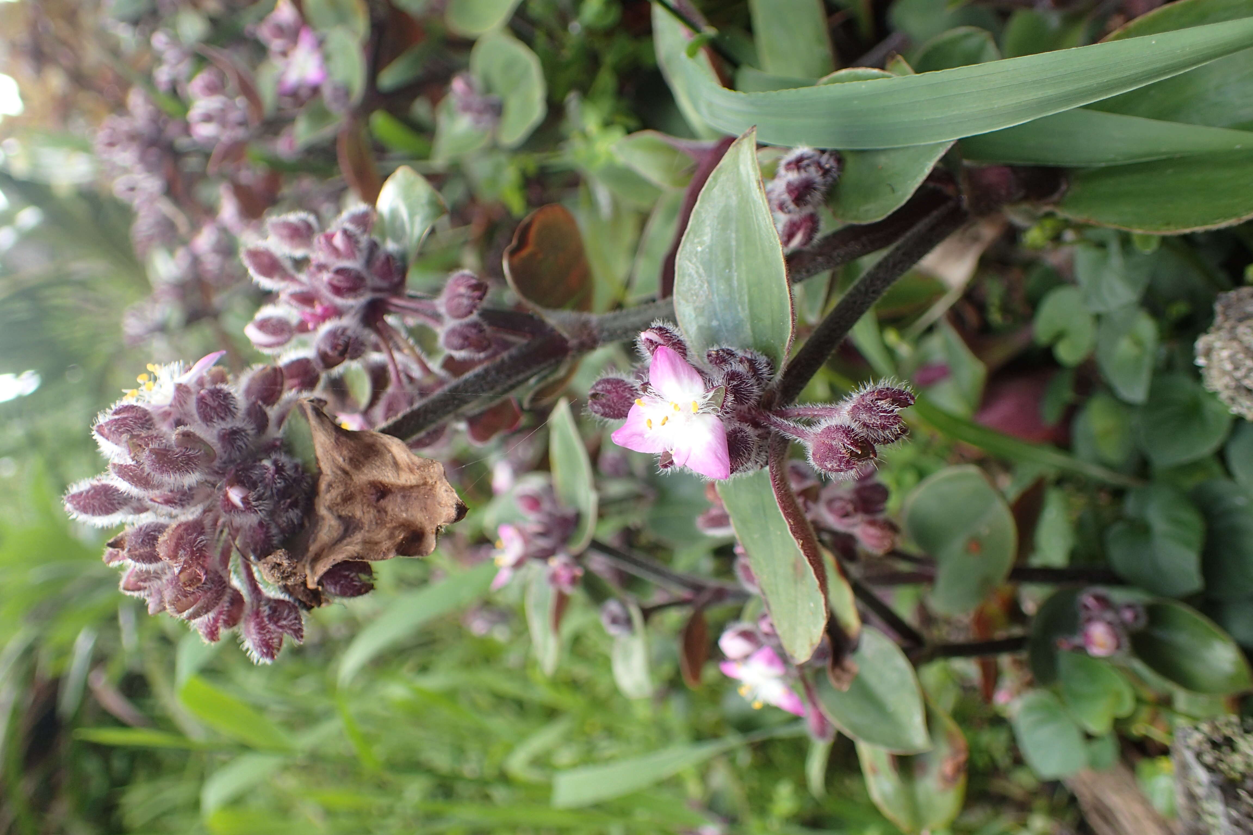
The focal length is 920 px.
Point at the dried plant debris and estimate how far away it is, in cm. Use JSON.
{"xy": [361, 511], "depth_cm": 9.1}
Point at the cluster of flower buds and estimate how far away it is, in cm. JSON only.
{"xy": [736, 412], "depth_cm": 9.1}
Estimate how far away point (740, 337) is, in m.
0.097
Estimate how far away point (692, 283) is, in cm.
9.8
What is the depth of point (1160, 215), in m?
0.110
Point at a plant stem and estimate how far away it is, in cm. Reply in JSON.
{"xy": [865, 297], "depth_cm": 10.8}
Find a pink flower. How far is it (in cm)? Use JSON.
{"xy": [678, 418], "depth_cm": 8.8}
